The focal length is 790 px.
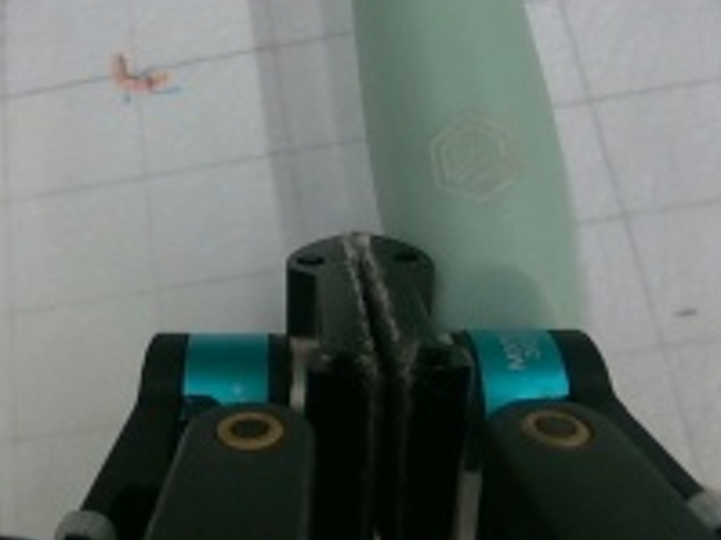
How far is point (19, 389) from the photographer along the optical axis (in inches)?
4.54

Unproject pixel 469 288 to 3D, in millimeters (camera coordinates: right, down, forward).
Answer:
(13, 2, 97)

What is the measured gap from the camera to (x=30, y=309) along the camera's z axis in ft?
0.391

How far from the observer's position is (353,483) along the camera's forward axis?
7.8cm

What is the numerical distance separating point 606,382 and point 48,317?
82 mm

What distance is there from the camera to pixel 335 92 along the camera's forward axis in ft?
0.423

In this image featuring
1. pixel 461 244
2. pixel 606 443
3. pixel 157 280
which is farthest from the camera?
pixel 157 280

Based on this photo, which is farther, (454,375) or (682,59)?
(682,59)

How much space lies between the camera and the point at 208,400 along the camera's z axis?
7.9cm

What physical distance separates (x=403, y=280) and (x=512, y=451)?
0.083 ft

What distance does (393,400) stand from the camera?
77mm

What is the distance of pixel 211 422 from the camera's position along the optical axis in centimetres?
7.0

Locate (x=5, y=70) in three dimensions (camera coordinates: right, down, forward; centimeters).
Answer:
(-6.2, -3.5, 13.2)

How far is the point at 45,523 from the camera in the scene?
4.31 inches

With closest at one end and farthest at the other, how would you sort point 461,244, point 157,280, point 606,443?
point 606,443, point 461,244, point 157,280

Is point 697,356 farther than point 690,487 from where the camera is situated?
Yes

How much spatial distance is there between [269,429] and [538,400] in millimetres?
25

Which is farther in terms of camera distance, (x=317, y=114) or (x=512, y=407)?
(x=317, y=114)

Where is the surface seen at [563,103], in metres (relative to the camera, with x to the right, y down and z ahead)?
(0.031, -0.026, 0.127)

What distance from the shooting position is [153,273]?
120 millimetres
